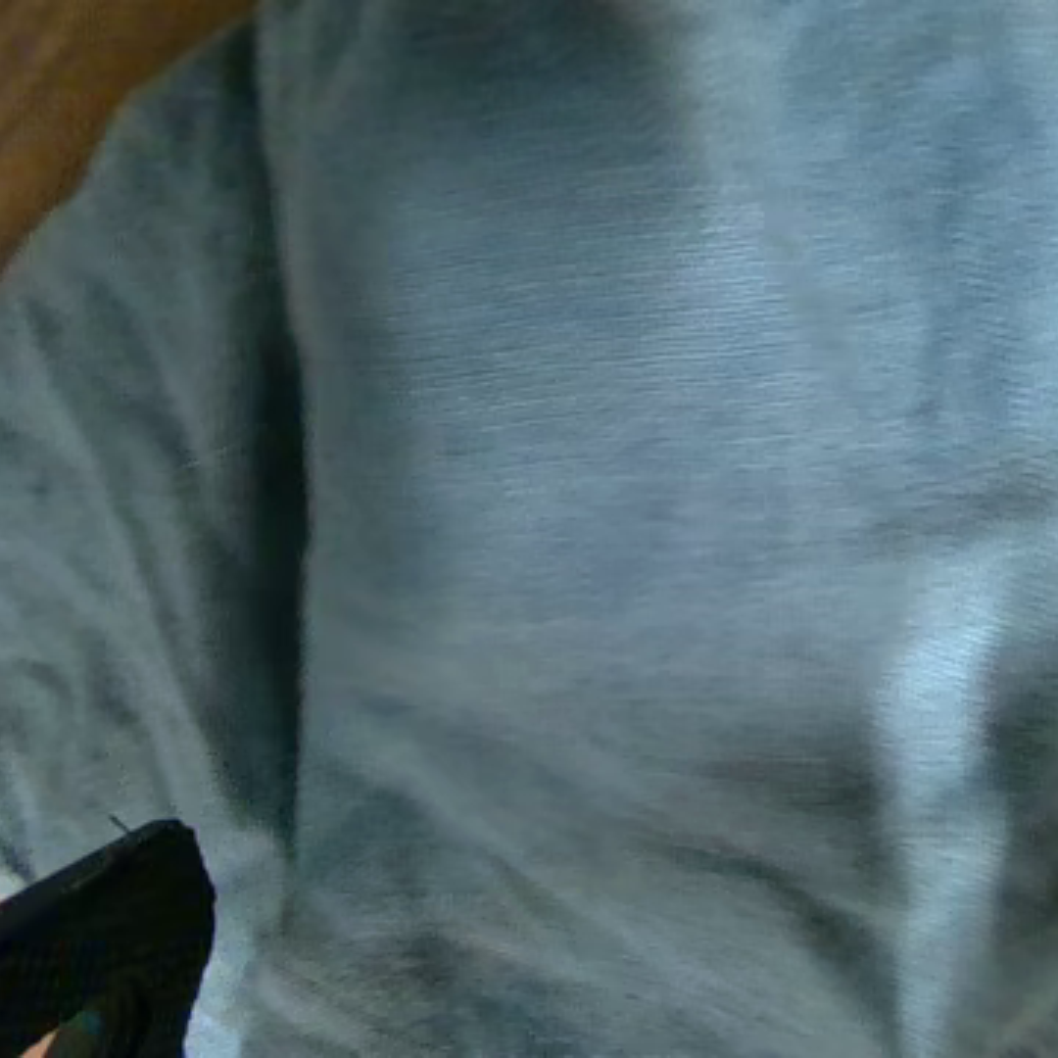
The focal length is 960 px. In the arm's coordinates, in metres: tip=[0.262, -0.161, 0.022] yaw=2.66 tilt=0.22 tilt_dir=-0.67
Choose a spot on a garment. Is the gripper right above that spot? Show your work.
Garment: pixel (665, 495)
Going straight down, the gripper lands at: (694, 765)
Error right in the picture ≈ -0.004 m
Error up in the picture ≈ 0.032 m
Picture right, in the arm's axes = (cos(yaw), sin(yaw)) = (cos(2.66), sin(2.66)) = (-0.886, 0.463)
Picture up, in the arm's axes = (-sin(yaw), cos(yaw)) = (-0.463, -0.886)
Move = error right * picture right + error up * picture up = -0.004 * (-0.886, 0.463) + 0.032 * (-0.463, -0.886) = (-0.011, -0.030) m
New position = tip + move = (0.262, -0.161) + (-0.011, -0.030) = (0.251, -0.191) m
Length of the move = sqrt((-0.011)^2 + (-0.030)^2) = 0.032 m
Lined up (within 0.02 m)? 0.032 >= 0.02, so no
